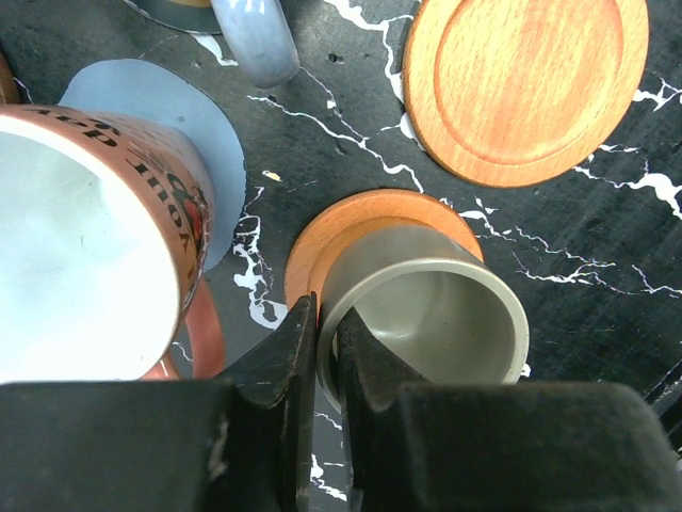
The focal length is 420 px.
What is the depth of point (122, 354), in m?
0.10
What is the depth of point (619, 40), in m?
0.15
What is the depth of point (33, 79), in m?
0.15
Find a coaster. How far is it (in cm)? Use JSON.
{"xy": [519, 85], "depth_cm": 15.6}
